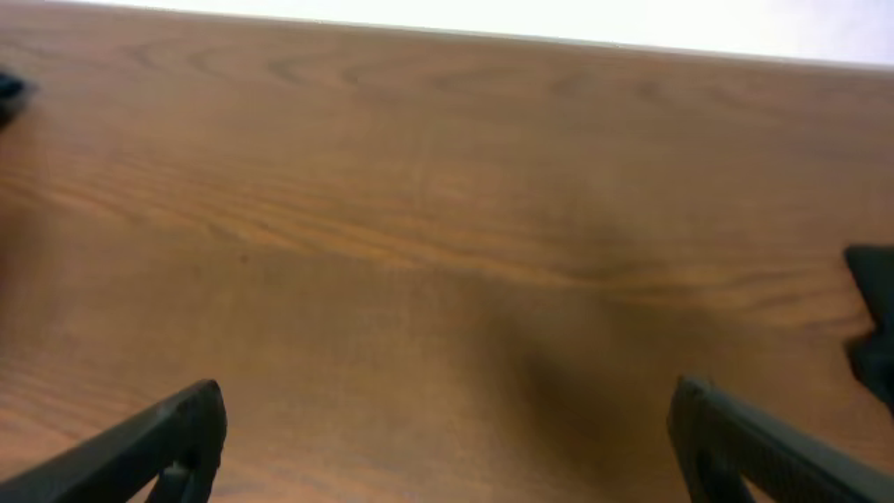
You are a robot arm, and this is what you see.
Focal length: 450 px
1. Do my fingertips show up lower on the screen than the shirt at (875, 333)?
Yes
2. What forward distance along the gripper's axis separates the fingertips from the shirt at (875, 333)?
About 20.1 centimeters
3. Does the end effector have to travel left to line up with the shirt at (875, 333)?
No
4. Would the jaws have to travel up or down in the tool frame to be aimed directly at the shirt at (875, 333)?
Down
